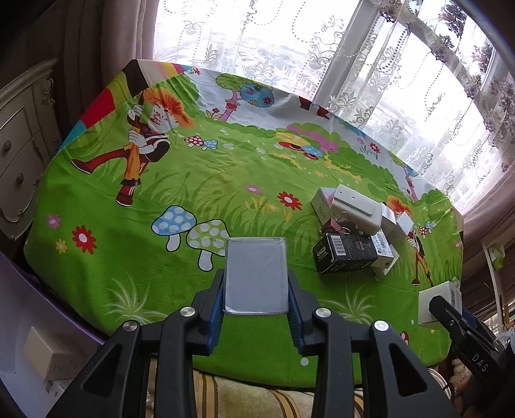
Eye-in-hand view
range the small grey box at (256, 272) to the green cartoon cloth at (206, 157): 26 cm
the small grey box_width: 3 cm
